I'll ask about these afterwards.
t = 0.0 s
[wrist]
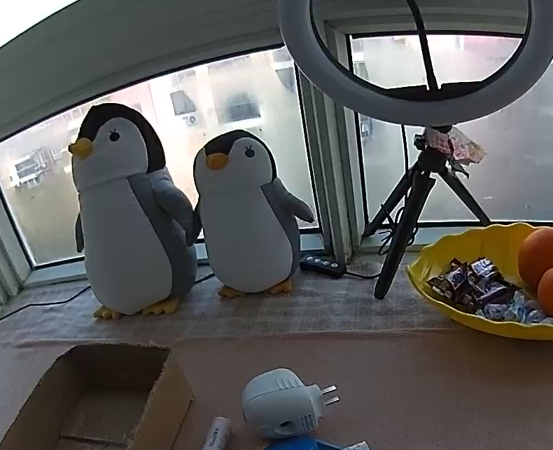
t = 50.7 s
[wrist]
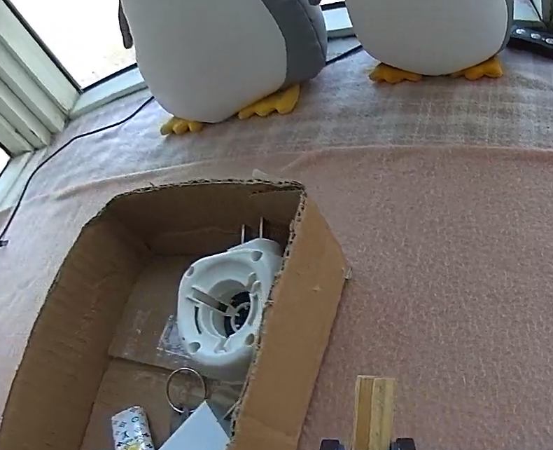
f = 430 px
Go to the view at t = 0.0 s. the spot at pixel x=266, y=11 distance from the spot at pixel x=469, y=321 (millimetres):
420
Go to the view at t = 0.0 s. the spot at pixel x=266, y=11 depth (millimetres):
480
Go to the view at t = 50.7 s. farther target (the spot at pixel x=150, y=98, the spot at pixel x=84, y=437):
spot at pixel x=150, y=98
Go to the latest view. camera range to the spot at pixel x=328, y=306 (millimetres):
209
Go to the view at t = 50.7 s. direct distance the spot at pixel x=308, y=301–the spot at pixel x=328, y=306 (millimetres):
25
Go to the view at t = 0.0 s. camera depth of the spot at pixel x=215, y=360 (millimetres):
480
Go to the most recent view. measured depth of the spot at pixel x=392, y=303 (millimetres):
212
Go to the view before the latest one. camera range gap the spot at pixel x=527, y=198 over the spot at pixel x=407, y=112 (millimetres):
135
